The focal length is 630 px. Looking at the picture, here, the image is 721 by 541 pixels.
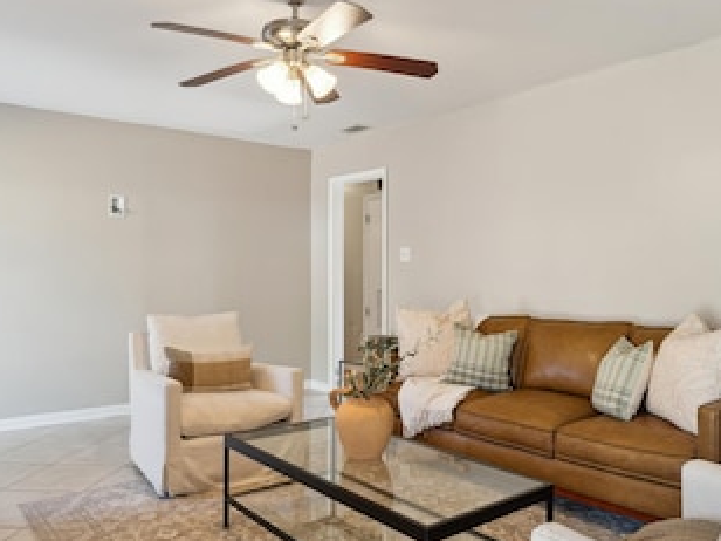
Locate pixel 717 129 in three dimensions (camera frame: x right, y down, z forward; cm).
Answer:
(189, -74, 321)

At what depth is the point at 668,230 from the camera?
342cm

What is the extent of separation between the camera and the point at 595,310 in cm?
376

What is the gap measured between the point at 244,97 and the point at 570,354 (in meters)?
2.75

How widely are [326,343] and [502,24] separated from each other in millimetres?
3752

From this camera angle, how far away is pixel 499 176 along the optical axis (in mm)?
4370

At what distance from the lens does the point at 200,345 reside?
153 inches

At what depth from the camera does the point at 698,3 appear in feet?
9.04

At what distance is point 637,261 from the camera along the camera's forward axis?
11.7 ft

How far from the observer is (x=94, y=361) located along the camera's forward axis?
16.6ft

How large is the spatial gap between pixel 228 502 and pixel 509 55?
2.72 metres

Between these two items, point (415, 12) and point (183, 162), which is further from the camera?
point (183, 162)

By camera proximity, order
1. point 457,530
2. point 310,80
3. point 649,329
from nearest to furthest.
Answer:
point 457,530 < point 310,80 < point 649,329

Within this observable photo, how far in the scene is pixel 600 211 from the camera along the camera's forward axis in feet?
12.3

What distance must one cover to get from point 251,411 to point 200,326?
2.44 feet

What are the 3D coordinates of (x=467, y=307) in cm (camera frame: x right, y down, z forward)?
(75, 26, 436)

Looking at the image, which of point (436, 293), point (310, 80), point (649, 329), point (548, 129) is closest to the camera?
point (310, 80)

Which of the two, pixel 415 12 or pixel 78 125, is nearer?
pixel 415 12

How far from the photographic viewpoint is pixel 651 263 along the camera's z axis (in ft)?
11.4

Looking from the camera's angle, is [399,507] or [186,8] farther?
[186,8]

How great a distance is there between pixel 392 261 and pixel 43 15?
3.02 m

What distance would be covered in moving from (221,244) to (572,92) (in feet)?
10.6

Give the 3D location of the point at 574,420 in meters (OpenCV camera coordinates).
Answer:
(1.06, 0.74, 3.05)
